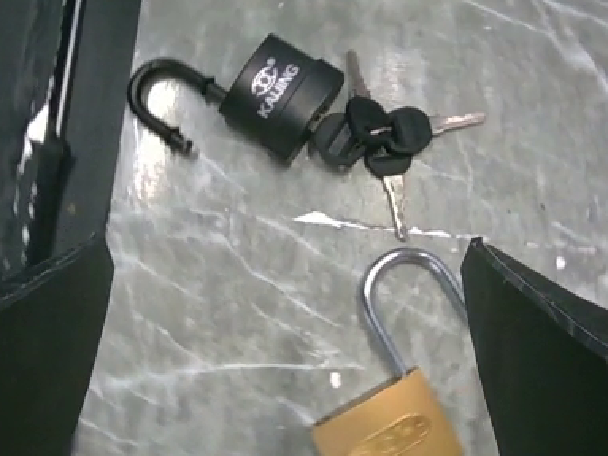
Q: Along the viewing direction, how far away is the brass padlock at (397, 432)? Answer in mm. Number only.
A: 328
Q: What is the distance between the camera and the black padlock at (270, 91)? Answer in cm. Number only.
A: 32.6
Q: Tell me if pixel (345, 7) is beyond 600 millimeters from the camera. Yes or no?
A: no
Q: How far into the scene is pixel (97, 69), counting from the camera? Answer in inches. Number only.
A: 14.0
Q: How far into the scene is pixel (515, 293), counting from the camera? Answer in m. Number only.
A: 0.113
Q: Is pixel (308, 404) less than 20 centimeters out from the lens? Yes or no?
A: no
